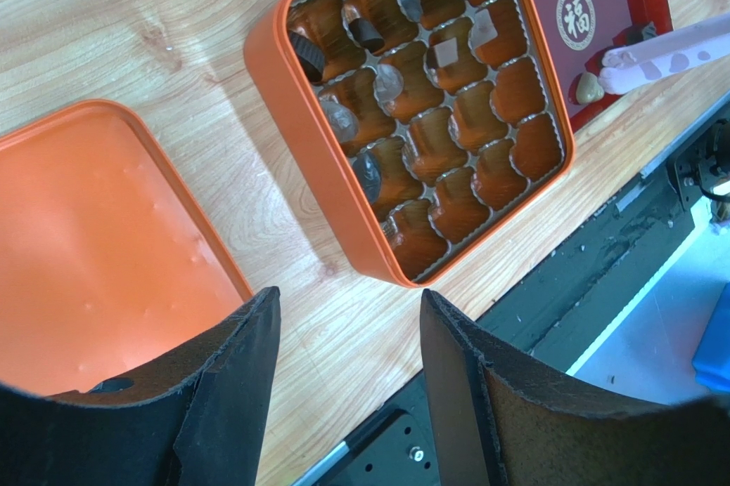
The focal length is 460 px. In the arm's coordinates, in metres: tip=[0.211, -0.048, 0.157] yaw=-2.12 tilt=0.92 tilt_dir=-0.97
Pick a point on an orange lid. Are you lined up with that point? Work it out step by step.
Orange lid: at (66, 268)
Where the gripper would land if lowered straight down: (238, 262)
Error right in the image ≈ -0.089 m
Error up in the image ≈ 0.000 m
Image right, in the arm's axes = (cos(yaw), sin(yaw)) = (cos(-2.12), sin(-2.12)) = (-0.522, -0.853)
Image up, in the arm's axes = (-sin(yaw), cos(yaw)) = (0.853, -0.522)
Move = error right * image right + error up * image up = -0.089 * (-0.522, -0.853) + 0.000 * (0.853, -0.522) = (0.046, 0.076) m
New position = tip + move = (0.211, -0.048) + (0.046, 0.076) = (0.257, 0.028) m
Length of the move = sqrt(0.046^2 + 0.076^2) = 0.089 m
Lined up (within 0.02 m)? 0.089 >= 0.02, so no
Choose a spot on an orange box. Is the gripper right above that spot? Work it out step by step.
Orange box: at (438, 130)
Where the gripper would land if lowered straight down: (238, 262)
Error right in the image ≈ 0.131 m
Error up in the image ≈ 0.087 m
Image right, in the arm's axes = (cos(yaw), sin(yaw)) = (cos(-2.12), sin(-2.12)) = (-0.522, -0.853)
Image up, in the arm's axes = (-sin(yaw), cos(yaw)) = (0.853, -0.522)
Move = error right * image right + error up * image up = 0.131 * (-0.522, -0.853) + 0.087 * (0.853, -0.522) = (0.006, -0.157) m
New position = tip + move = (0.211, -0.048) + (0.006, -0.157) = (0.217, -0.205) m
Length of the move = sqrt(0.006^2 + (-0.157)^2) = 0.157 m
Lined up (within 0.02 m)? 0.157 >= 0.02, so no
